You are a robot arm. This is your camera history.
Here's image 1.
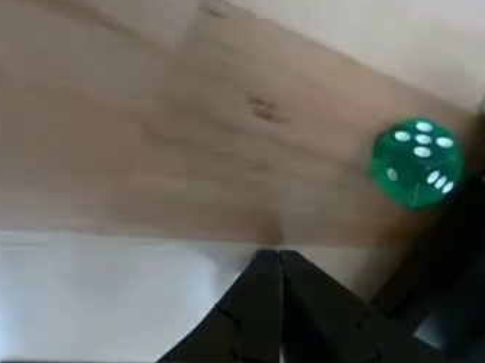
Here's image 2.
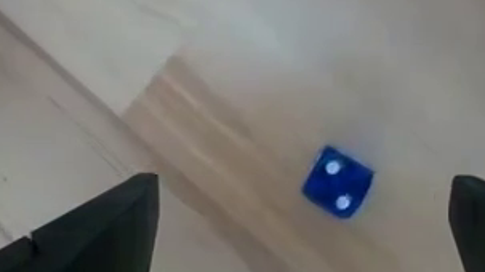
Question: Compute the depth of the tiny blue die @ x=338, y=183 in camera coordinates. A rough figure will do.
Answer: Around 12 cm.

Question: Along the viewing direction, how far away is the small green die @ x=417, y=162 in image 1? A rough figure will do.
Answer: About 10 cm.

